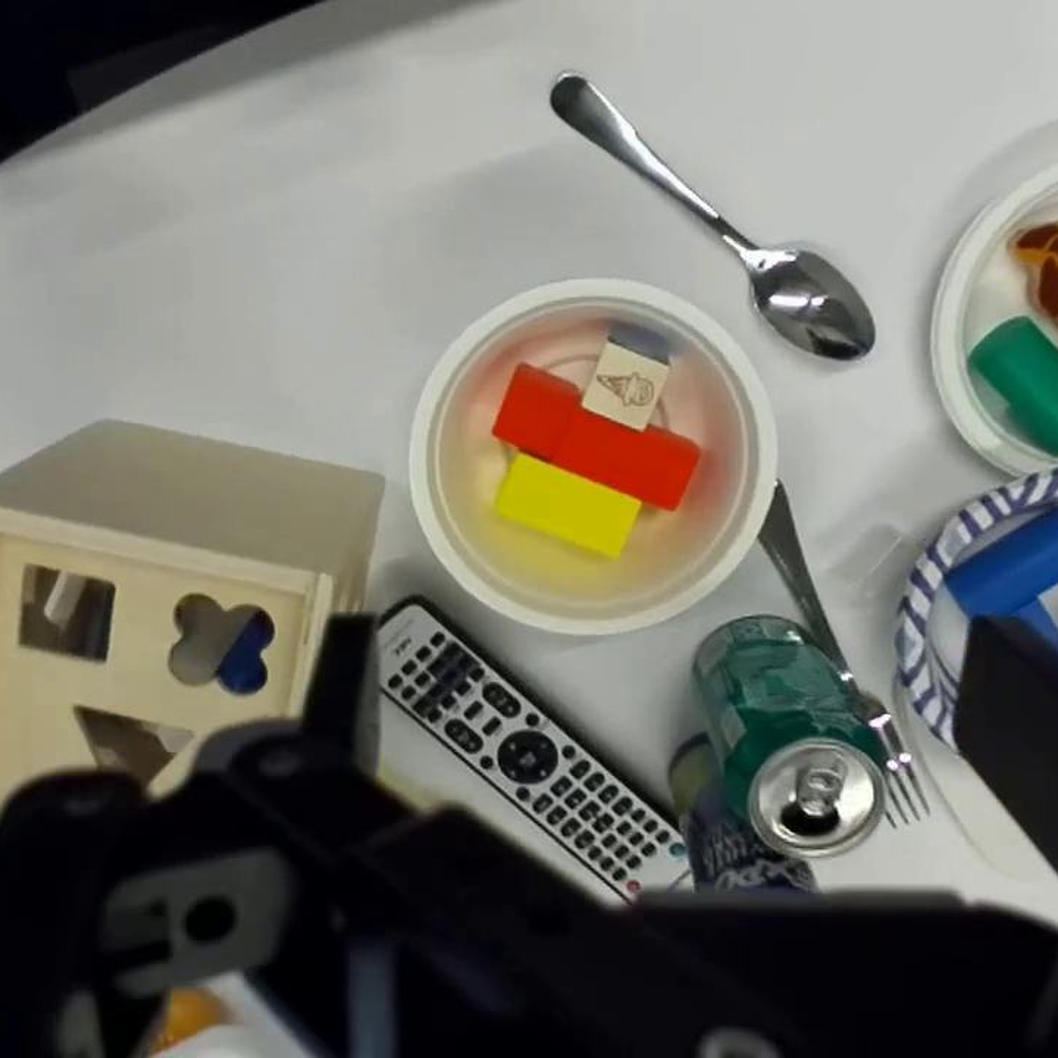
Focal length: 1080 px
Query: Seen from the camera, in which direction would pushing the red block @ x=544, y=398 sideways first bring it nearer to the wooden shape-sorter cube @ x=171, y=516: left or right?
Result: left
Query: Loading items starting from the right side of the image, is the red block @ x=544, y=398 loaded after or before the wooden shape-sorter cube @ x=171, y=516?
Result: before
Query: If this photo were flipped upside down, would the remote appear above the wooden shape-sorter cube @ x=171, y=516?
Result: yes
